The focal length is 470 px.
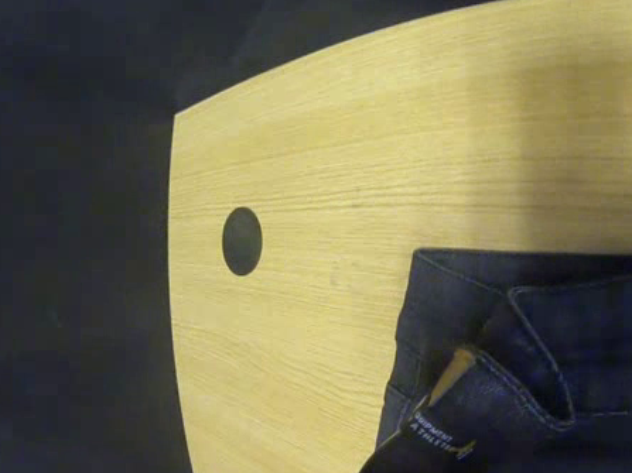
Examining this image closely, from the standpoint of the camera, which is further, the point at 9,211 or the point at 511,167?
the point at 9,211

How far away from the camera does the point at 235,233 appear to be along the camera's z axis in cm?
38.8

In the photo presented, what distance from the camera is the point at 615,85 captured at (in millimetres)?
173

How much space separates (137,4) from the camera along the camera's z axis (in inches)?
15.63

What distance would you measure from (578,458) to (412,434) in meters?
0.06

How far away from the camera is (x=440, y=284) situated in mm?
237

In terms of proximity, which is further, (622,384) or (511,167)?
(511,167)

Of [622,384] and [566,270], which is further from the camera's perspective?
[566,270]

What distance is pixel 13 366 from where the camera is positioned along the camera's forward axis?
0.34m

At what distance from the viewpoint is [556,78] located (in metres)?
0.20

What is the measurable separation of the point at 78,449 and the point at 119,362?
0.388 feet

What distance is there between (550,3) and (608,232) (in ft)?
0.49

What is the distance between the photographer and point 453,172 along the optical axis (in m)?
0.24

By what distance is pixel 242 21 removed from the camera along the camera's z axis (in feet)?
1.42

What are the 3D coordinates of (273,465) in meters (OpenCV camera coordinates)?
(-0.044, 0.226, 0.354)

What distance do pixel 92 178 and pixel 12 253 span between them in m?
0.12

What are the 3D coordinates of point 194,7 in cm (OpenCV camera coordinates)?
(-13.5, -27.8, 41.4)
